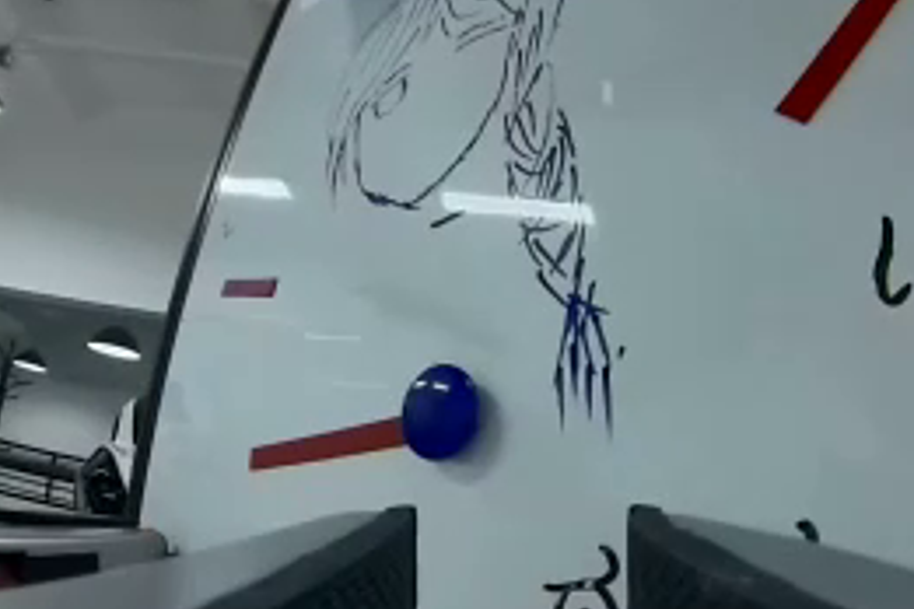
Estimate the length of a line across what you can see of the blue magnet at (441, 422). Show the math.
Physical span ≈ 2.7 cm
Opposite edges: (441, 365), (441, 456)
Span in the image = 456 − 365 = 91 px
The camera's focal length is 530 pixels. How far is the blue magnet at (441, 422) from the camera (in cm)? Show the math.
Distance from the camera = focal length × physical span / span in the image = 530 × 2.7 / 91 = 15.7 cm
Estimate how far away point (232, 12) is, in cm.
265.7
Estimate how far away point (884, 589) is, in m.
0.062
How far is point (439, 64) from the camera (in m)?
0.247
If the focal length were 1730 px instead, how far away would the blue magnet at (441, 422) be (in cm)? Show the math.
Distance from the camera = focal length × physical span / span in the image = 1730 × 2.7 / 91 = 51.3 cm
